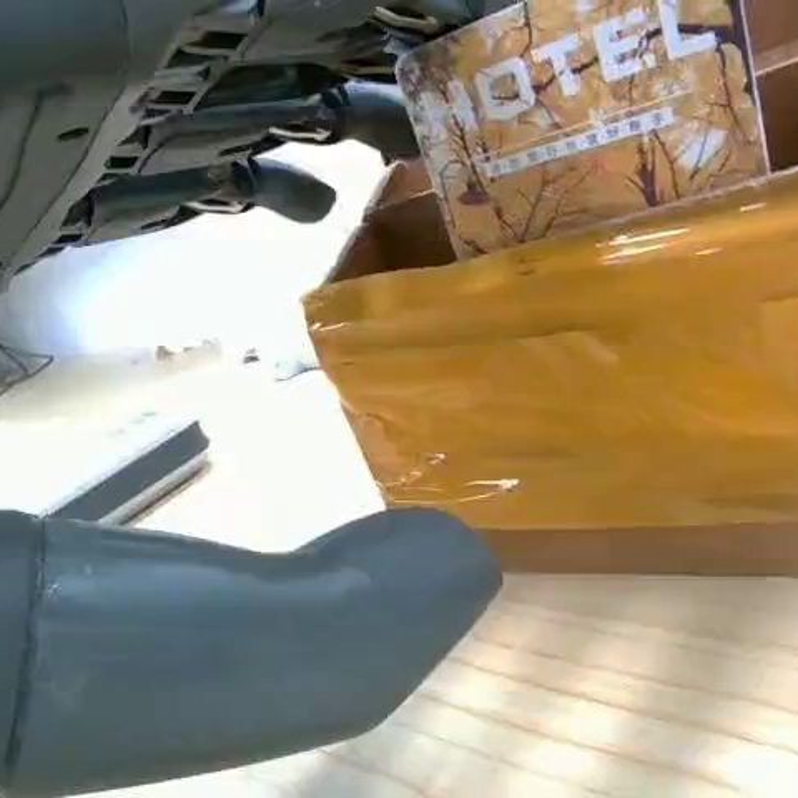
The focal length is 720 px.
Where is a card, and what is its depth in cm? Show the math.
Pixel: (582, 103)
Edge pixels: (424, 152), (743, 59)
Size in pixels = sqrt((743 - 424)^2 + (152 - 59)^2) = 332 px
Physical size ≈ 5.2 cm
Depth = focal length * physical size / size in pixels = 720 * 5.2 / 332 = 11.3 cm
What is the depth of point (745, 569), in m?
0.134
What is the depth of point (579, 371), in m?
0.127
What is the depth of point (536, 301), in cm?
12.3
